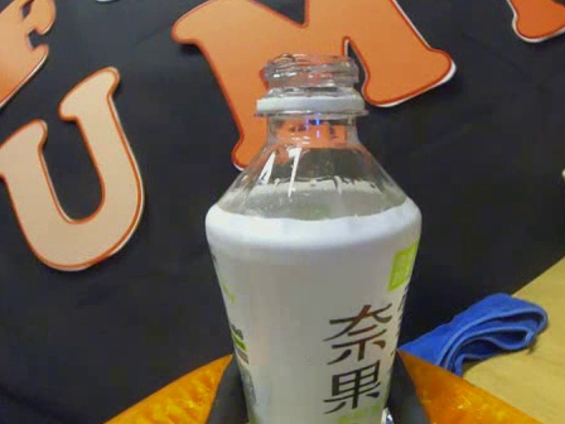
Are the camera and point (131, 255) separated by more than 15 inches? Yes
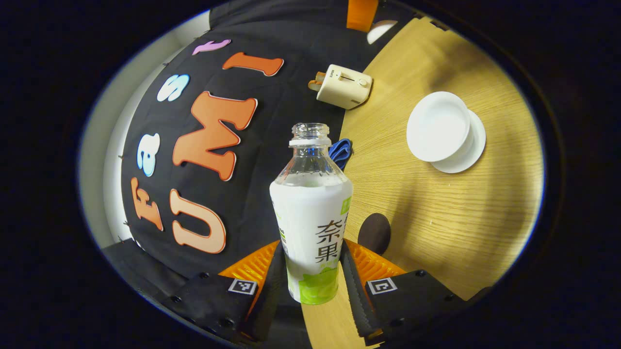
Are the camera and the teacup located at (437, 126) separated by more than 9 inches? No
